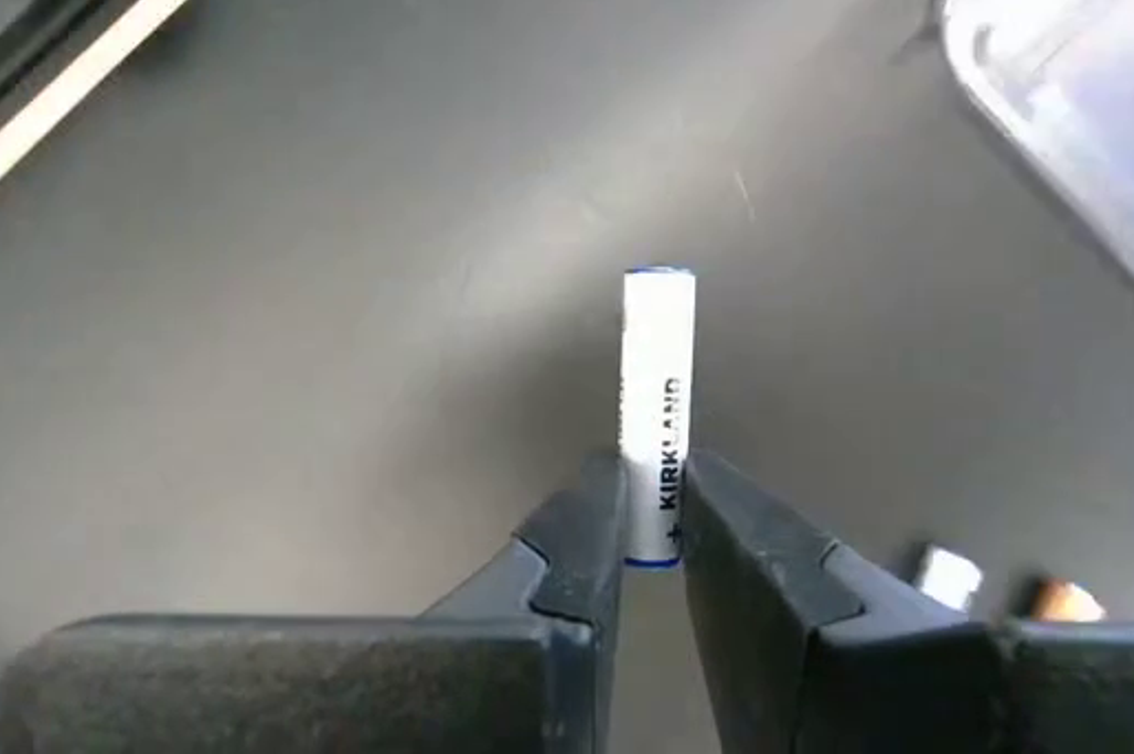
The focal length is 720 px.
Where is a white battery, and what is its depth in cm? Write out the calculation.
Pixel: (660, 419)
Edges: (649, 565), (660, 268)
Apparent span = sqrt((660 - 649)^2 + (565 - 268)^2) = 297 px
Physical span: about 4.1 cm
Distance from the camera = focal length * physical span / apparent span = 720 * 4.1 / 297 = 9.9 cm
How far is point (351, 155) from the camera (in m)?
0.16
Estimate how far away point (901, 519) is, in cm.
16.8
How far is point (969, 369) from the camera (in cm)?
16.6
